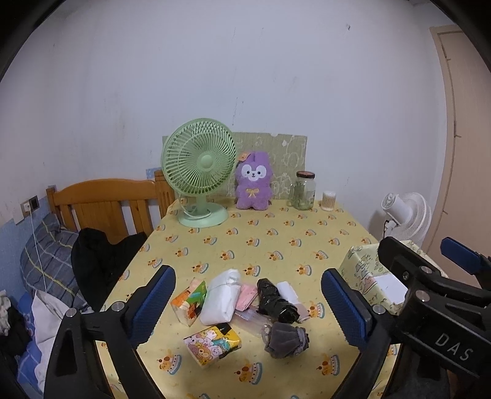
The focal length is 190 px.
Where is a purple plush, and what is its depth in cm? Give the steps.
Pixel: (253, 173)
Opposite edges: (253, 151), (254, 209)
Span in pixels = √((254 - 253)² + (209 - 151)²) = 58 px
Real span ≈ 22.5 cm
Depth = focal length × real span / span in pixels = 190 × 22.5 / 58 = 73.7 cm
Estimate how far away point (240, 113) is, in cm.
66.2
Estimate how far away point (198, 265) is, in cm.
41.7
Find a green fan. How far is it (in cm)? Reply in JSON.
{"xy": [198, 154], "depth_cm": 45.5}
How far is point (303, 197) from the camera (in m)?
0.697
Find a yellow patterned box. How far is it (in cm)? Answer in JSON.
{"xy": [212, 344], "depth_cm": 21.8}
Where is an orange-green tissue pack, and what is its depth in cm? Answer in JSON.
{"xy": [186, 305], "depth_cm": 25.5}
